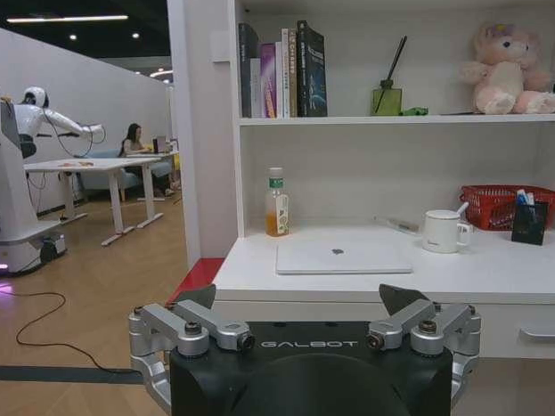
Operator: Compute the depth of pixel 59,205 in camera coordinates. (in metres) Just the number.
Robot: 4.636
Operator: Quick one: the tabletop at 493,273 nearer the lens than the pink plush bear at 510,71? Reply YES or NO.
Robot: YES
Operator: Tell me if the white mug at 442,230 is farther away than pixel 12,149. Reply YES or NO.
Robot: NO
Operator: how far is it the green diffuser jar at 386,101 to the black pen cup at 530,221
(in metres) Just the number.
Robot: 0.540
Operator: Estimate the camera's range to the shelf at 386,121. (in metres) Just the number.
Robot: 0.943
